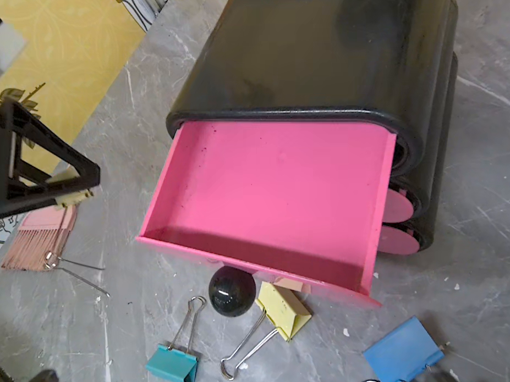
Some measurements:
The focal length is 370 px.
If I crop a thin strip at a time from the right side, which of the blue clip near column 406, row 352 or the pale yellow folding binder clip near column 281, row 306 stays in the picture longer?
The pale yellow folding binder clip.
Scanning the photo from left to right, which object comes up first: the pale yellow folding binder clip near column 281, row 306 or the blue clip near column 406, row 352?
The pale yellow folding binder clip.
